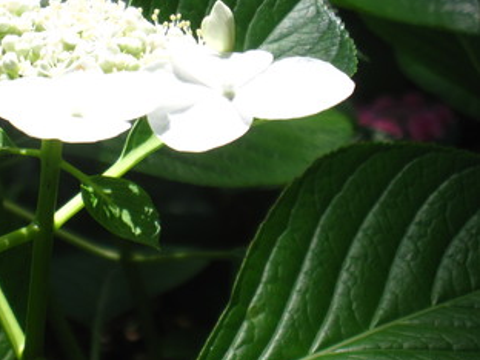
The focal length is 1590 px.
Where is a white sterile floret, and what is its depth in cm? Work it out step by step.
Pixel: (237, 94)
Opposite edges: (148, 114), (348, 77)
Span in the image = √((348 - 148)² + (114 - 77)²) = 203 px
Actual span ≈ 4.0 cm
Depth = focal length · actual span / span in the image = 1590 · 4.0 / 203 = 31.3 cm
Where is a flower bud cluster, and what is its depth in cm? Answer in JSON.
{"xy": [33, 34], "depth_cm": 32.4}
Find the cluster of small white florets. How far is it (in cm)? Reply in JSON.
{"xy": [56, 56], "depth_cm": 32.0}
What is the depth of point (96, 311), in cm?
58.2
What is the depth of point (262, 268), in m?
0.36
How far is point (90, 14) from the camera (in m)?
0.33
